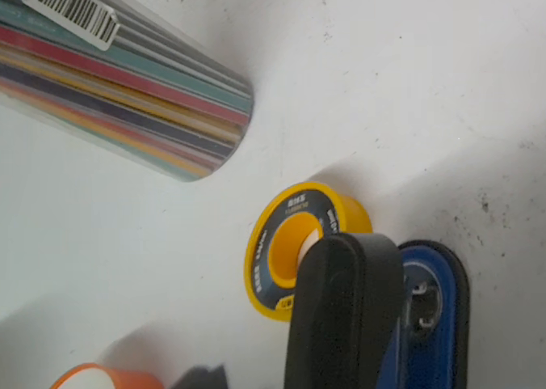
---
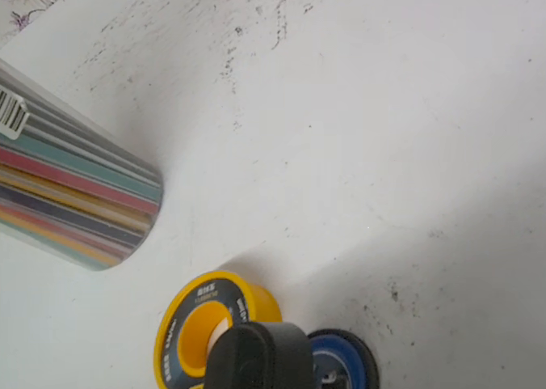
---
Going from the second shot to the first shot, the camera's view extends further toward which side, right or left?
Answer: Left
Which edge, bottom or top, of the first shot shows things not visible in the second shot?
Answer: Bottom
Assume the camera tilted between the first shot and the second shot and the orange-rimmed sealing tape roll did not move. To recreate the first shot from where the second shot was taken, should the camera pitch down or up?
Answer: Down
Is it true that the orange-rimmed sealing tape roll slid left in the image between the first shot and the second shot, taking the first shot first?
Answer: Yes
